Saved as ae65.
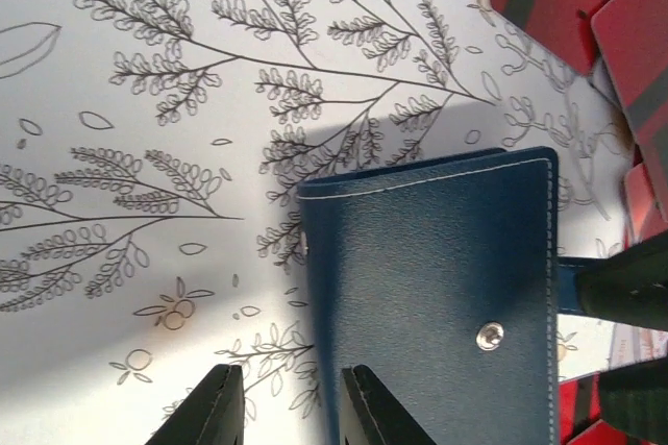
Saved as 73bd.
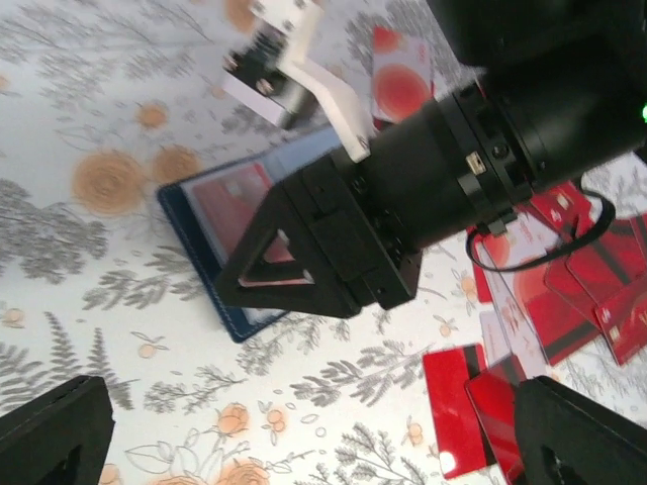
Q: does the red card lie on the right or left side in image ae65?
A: right
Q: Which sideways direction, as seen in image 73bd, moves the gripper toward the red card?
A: right
